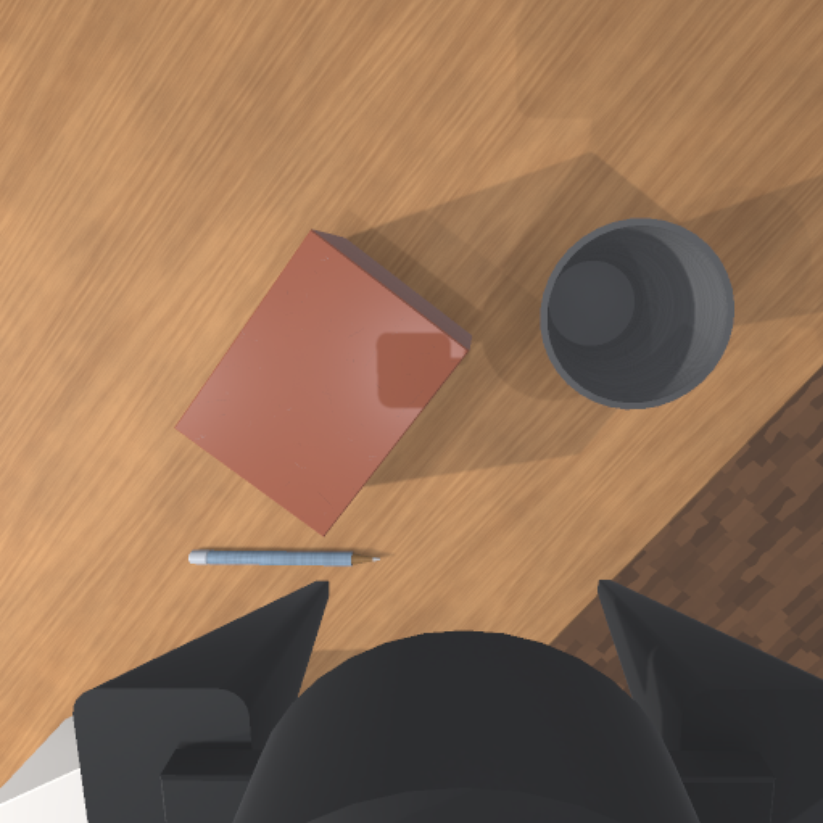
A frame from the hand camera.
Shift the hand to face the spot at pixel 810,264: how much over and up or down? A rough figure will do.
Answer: 20 centimetres right, 9 centimetres up
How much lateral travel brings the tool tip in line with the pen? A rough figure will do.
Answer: 12 centimetres left
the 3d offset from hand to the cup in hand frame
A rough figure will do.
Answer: 10 centimetres right, 6 centimetres up, 20 centimetres forward
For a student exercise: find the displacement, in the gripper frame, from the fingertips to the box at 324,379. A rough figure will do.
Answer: 7 centimetres left, 3 centimetres up, 15 centimetres forward
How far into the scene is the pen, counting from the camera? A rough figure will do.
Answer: 38 centimetres
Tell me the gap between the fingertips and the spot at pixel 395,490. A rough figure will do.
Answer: 23 centimetres
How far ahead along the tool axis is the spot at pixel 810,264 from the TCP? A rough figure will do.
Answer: 21 centimetres
